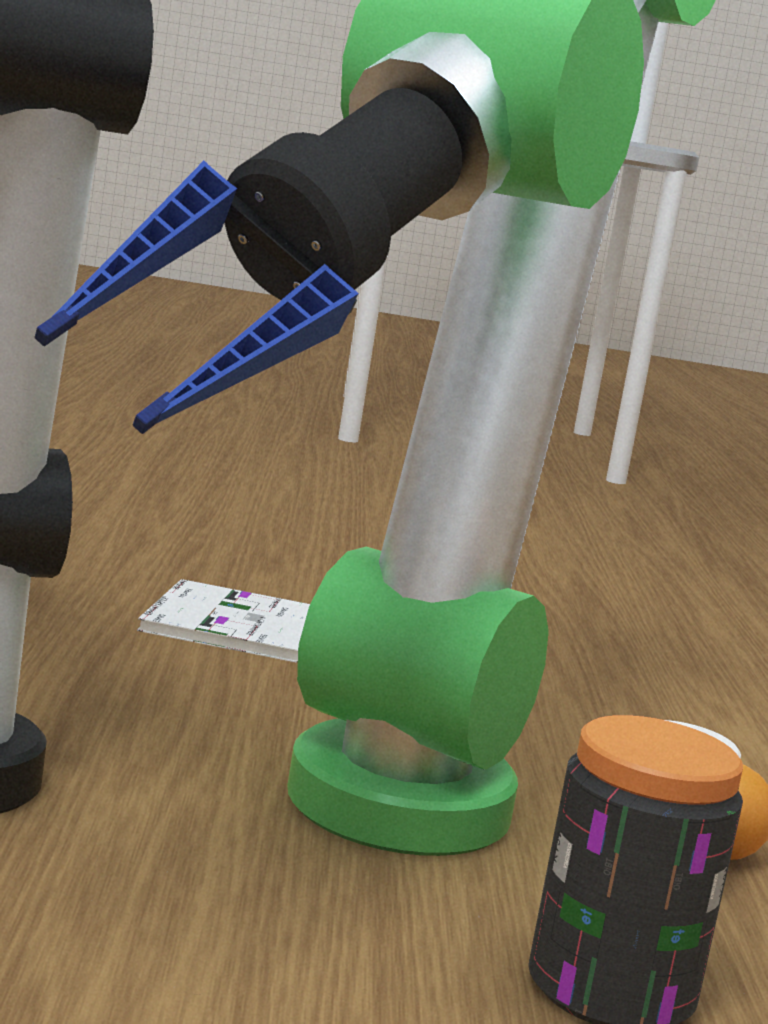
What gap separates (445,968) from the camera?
2.755 ft

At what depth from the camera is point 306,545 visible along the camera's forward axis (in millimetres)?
1647

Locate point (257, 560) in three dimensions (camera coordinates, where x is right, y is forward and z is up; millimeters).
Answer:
(-122, 1561, -47)

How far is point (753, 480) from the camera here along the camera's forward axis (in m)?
2.46

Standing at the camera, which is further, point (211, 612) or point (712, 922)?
point (211, 612)

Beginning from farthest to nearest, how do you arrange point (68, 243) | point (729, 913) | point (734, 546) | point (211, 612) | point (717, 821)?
point (734, 546)
point (211, 612)
point (729, 913)
point (68, 243)
point (717, 821)

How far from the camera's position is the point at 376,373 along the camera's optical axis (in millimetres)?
2944

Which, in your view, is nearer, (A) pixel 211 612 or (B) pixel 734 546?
(A) pixel 211 612

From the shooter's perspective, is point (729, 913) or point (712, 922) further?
point (729, 913)

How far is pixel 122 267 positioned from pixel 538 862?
1.581ft

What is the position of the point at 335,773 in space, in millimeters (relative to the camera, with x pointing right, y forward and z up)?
(-29, 980, -158)

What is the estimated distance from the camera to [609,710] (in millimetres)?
1289

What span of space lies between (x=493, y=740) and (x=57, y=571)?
0.28 m

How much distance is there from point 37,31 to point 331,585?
1.223 feet

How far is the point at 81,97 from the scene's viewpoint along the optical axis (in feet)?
2.65

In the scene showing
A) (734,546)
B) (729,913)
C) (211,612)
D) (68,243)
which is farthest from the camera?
(734,546)

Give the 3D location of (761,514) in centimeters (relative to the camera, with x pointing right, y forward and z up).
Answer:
(51.4, 220.5, -0.3)

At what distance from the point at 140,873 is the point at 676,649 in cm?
72.8

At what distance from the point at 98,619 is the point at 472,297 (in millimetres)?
491

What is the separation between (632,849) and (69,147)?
0.45 m

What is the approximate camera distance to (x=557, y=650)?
4.684ft

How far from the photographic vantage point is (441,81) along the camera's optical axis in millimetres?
761

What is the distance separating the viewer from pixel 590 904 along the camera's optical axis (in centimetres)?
79.5
